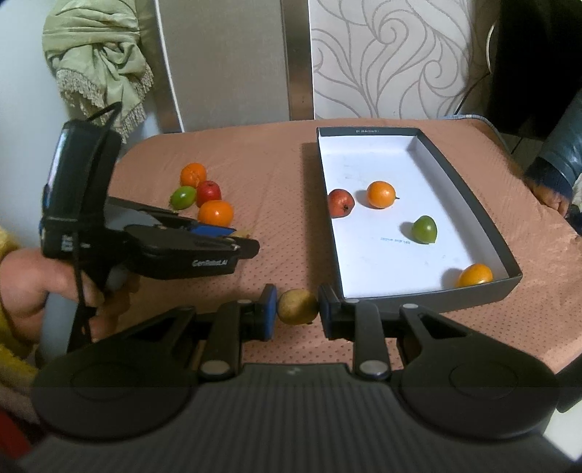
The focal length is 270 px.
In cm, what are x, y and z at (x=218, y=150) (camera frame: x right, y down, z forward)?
(-14.1, -13.5, 46.1)

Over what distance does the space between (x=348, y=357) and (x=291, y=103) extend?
1.799 feet

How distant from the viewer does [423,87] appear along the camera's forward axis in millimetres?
580

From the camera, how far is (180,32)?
1.493 feet

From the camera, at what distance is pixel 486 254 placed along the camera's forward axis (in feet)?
0.769

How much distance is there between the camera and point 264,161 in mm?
418

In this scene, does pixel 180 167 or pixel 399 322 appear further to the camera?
pixel 180 167

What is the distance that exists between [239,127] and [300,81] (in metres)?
0.172

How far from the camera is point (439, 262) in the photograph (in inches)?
9.76

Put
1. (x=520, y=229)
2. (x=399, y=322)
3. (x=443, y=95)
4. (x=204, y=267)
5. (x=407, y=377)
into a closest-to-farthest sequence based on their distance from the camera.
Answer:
(x=407, y=377) < (x=399, y=322) < (x=204, y=267) < (x=520, y=229) < (x=443, y=95)

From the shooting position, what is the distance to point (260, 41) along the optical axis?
1.581ft

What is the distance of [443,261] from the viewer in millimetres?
248

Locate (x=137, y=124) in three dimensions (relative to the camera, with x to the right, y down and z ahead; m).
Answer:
(-0.381, -0.243, 0.536)

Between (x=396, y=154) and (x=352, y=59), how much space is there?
0.318 metres

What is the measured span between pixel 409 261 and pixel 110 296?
0.878 ft

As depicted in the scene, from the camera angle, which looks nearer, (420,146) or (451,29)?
(420,146)

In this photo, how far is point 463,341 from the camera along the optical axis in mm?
59

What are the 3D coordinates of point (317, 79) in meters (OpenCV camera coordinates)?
(0.053, -0.356, 0.591)

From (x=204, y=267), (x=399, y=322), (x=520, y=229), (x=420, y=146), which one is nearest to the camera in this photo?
(x=399, y=322)

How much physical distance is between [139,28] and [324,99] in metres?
0.501

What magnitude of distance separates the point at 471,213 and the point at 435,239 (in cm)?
6.4

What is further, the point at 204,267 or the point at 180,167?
the point at 180,167

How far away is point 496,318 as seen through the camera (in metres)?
0.191
